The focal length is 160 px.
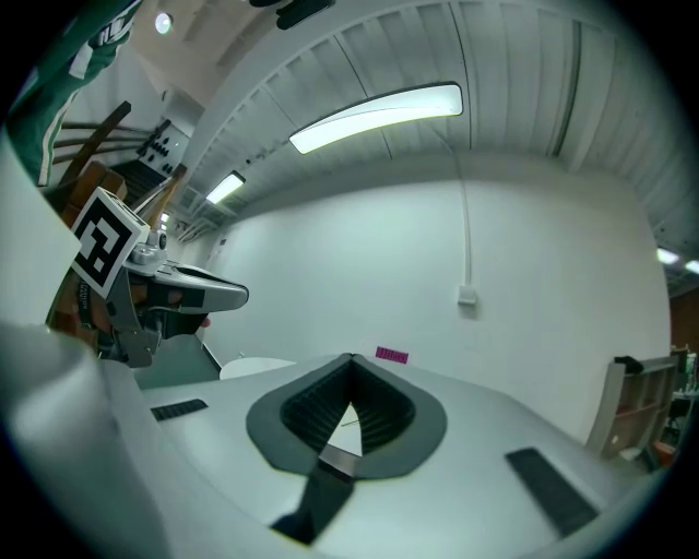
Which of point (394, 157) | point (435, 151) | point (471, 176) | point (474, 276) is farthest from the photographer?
point (394, 157)

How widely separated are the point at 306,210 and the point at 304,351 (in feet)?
4.453

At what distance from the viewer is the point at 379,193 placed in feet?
4.104

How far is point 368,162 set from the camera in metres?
1.482

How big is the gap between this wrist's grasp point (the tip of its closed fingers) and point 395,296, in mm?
867

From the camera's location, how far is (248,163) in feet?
5.761

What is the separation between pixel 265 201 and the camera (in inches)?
91.29

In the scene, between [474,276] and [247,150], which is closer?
[474,276]

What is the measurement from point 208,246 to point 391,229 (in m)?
4.434

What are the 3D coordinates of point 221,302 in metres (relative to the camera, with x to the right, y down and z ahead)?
(-0.118, 0.023, 0.129)

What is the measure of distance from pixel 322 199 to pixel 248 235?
1.365 meters

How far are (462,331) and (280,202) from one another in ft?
7.834

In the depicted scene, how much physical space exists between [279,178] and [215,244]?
229.1 centimetres

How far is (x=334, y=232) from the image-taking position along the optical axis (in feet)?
4.352

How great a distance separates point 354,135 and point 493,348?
187.4cm

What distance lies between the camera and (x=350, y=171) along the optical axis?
1557mm

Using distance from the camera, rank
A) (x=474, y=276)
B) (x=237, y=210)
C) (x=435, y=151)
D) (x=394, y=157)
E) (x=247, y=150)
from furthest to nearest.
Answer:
1. (x=237, y=210)
2. (x=247, y=150)
3. (x=394, y=157)
4. (x=435, y=151)
5. (x=474, y=276)

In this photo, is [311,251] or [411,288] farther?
[311,251]

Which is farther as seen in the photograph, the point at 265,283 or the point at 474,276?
the point at 265,283

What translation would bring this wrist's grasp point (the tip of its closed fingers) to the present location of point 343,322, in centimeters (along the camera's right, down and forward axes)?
(-3.1, 23.0, 91.8)

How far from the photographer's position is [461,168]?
3.222 ft

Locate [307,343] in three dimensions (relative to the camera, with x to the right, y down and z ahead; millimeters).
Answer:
(-294, 459, 1097)

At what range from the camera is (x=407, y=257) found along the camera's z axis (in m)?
0.967

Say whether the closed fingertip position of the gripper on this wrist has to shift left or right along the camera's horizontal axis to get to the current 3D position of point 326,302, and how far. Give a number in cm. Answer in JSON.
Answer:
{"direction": "left", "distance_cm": 15.6}

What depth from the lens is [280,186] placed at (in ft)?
7.073

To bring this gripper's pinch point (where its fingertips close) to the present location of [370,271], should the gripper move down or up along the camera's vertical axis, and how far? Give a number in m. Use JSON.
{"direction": "up", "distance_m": 0.096}

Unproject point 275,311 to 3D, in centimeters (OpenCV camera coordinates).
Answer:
(-64.1, 29.4, 135.6)
